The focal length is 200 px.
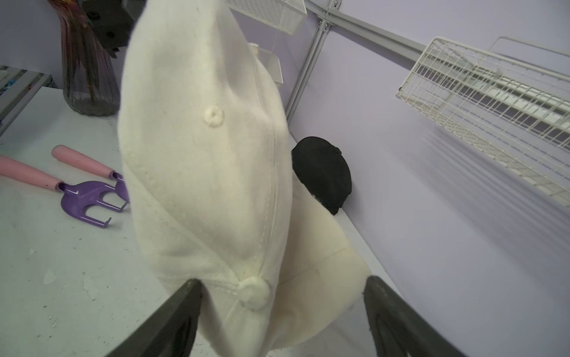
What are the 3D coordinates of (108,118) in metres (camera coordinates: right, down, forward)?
(-0.431, -0.130, 0.496)

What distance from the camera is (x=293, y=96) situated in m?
0.823

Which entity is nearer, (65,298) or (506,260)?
(65,298)

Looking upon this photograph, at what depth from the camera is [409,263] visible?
45.8 centimetres

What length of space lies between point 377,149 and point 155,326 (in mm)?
564

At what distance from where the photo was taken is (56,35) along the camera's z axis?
49.4 centimetres

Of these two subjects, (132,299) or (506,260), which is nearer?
(132,299)

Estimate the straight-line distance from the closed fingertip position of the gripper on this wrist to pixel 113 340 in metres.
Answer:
0.280

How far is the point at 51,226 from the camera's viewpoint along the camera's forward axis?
0.293 meters

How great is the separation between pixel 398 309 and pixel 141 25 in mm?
153

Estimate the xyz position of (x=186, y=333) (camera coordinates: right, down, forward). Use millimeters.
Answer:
(-39, 62, 83)

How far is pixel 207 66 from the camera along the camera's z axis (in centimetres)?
9.3

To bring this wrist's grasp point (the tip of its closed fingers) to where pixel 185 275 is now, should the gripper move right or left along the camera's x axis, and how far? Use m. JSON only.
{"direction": "left", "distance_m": 0.042}

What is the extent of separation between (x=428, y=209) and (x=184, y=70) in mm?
507

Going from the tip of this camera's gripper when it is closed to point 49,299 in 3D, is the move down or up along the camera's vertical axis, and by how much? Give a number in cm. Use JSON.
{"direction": "down", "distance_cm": 9.1}

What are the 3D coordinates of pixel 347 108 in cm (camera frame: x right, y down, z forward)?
(20.4, -19.0, 61.9)

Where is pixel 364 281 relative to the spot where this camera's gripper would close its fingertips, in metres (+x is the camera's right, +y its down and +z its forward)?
(0.051, 0.011, 0.028)

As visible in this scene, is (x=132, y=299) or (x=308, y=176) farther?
(x=308, y=176)

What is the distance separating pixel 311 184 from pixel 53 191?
0.475 metres

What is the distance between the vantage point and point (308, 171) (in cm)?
49.3

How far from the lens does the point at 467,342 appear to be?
37.0 cm

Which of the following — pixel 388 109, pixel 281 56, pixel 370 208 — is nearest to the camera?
pixel 388 109

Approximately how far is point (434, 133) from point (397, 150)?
81 mm

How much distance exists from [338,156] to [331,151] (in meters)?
0.023

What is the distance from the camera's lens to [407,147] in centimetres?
46.7

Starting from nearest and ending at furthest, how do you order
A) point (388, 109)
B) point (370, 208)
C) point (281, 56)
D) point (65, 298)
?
point (65, 298)
point (388, 109)
point (370, 208)
point (281, 56)

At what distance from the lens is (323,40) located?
0.708 m
